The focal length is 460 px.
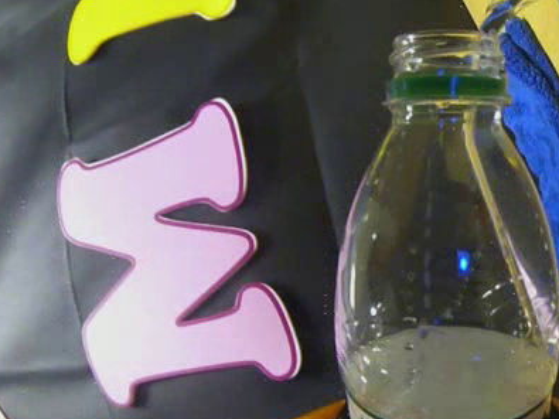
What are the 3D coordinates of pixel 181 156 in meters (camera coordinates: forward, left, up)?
(0.551, 0.123, 0.070)

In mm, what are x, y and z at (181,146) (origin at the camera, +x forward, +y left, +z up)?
(555, 124, 84)

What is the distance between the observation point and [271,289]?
0.475 m

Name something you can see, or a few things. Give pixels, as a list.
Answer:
- water bottle [450, 319]

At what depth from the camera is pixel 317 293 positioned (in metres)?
0.470

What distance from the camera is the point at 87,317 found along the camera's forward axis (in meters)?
0.553

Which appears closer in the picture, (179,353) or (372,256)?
(372,256)

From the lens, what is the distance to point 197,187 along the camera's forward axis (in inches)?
21.04

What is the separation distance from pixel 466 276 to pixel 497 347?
0.021 meters

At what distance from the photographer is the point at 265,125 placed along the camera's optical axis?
538 mm

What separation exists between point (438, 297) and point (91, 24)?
0.772m

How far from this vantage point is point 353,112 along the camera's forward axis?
51.4 cm

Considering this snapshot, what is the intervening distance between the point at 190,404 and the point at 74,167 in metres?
0.379

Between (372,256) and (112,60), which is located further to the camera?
(112,60)

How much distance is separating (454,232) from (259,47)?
54.2 cm

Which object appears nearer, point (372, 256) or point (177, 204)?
point (372, 256)

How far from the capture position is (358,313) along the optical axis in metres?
0.103

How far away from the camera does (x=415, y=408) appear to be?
3.63 inches
